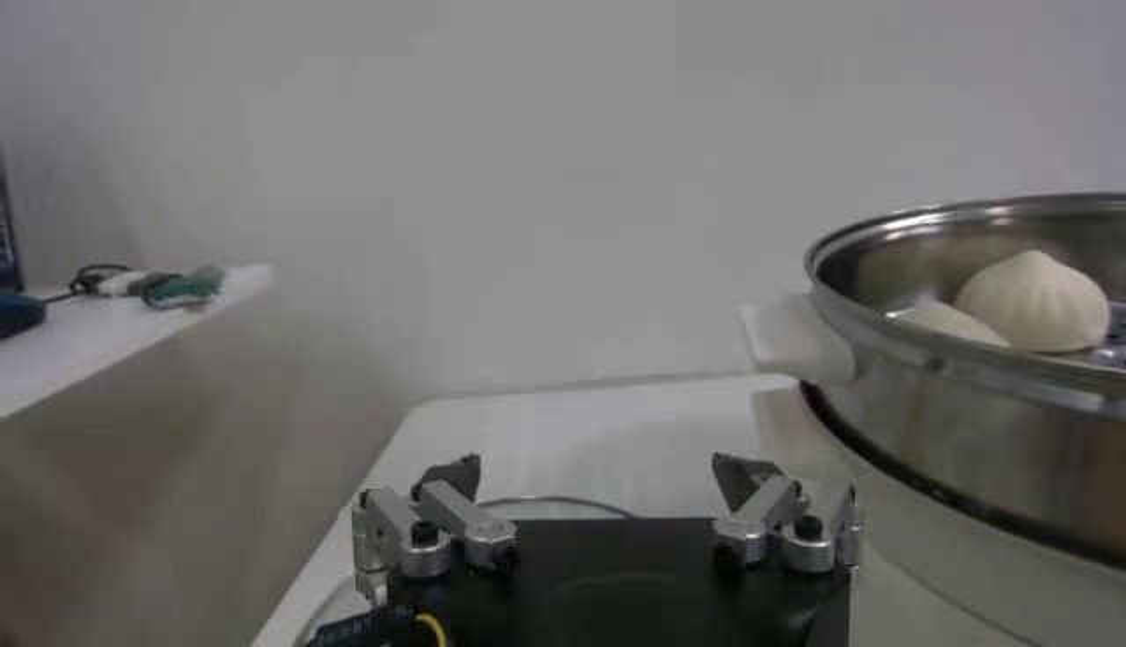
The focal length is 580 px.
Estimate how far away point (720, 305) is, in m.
0.664
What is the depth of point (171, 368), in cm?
75.0
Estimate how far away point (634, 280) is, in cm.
66.1
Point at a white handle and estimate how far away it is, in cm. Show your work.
Location: (799, 348)
Edge pixels: (752, 354), (836, 334)
Span in pixels = √((836 − 752)² + (354 − 334)²) = 86 px
Actual span ≈ 4.1 cm
Depth = focal length × actual span / span in pixels = 580 × 4.1 / 86 = 27.7 cm
